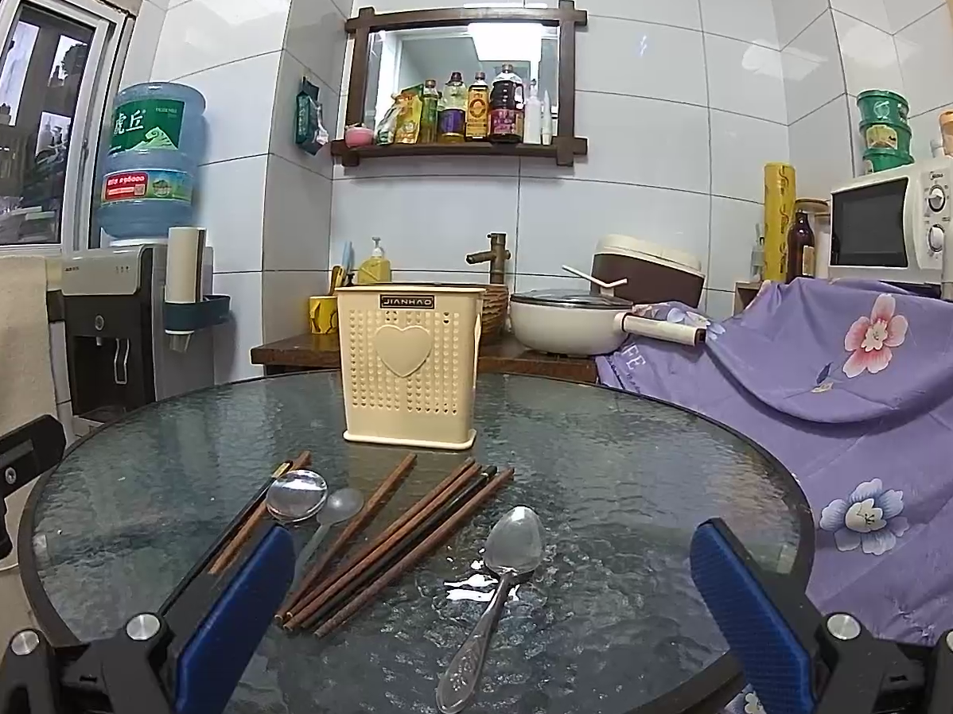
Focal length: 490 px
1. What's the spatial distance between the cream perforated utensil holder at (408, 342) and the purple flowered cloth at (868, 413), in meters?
Around 0.678 meters.
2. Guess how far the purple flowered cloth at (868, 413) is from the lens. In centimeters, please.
It's 58.7 centimeters away.
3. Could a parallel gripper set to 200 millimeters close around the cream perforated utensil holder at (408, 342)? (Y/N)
Y
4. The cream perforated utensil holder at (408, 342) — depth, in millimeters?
462 millimeters.
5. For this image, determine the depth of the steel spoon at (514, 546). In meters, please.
Approximately 0.282 meters.
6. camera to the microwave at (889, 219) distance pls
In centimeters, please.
71.8 centimeters.
